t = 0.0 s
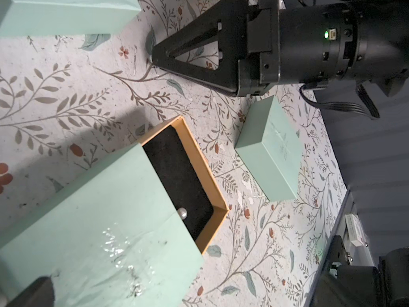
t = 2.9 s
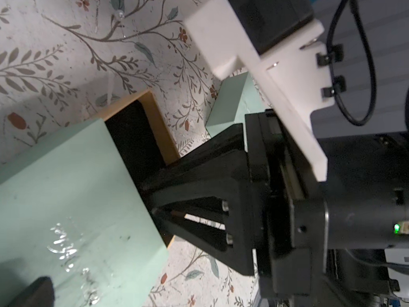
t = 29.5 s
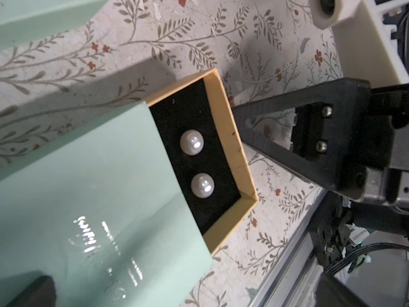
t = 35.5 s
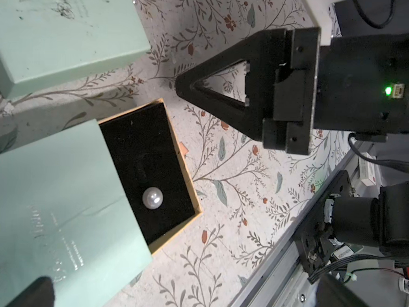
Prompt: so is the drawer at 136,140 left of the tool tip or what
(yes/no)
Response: Yes.

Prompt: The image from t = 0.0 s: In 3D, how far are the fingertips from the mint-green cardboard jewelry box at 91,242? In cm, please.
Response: 5.7 cm.

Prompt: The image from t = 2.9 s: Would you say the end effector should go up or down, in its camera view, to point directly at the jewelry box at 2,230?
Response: Up.

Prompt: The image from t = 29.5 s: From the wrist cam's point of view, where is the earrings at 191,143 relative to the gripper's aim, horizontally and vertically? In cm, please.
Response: 0.6 cm right, 1.2 cm up.

